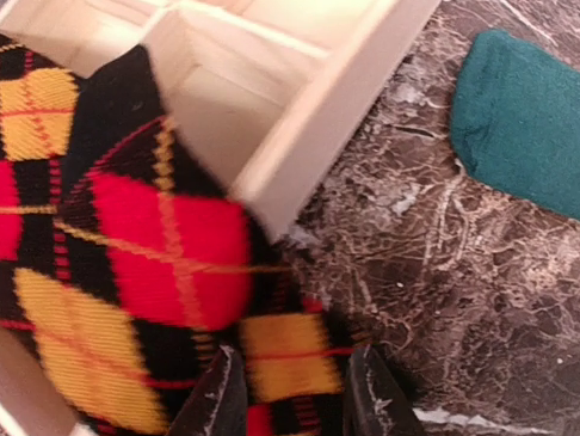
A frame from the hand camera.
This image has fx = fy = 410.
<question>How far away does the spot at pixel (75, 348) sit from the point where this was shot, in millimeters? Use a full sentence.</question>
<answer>The camera is separated from the spot at pixel (75, 348) by 92 millimeters.</answer>
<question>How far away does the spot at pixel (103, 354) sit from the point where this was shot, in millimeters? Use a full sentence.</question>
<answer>The distance from the camera to the spot at pixel (103, 354) is 91 millimeters.</answer>
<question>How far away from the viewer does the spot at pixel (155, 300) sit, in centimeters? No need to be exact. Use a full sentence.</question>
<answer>The estimated depth of the spot at pixel (155, 300) from the camera is 9 centimeters.</answer>
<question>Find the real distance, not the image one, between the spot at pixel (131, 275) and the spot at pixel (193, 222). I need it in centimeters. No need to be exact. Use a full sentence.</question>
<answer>In the real scene, the spot at pixel (131, 275) and the spot at pixel (193, 222) are separated by 2 centimeters, point to point.</answer>
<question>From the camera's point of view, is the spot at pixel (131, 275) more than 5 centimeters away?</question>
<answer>Yes</answer>
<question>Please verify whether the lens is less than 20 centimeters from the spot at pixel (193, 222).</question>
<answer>Yes</answer>
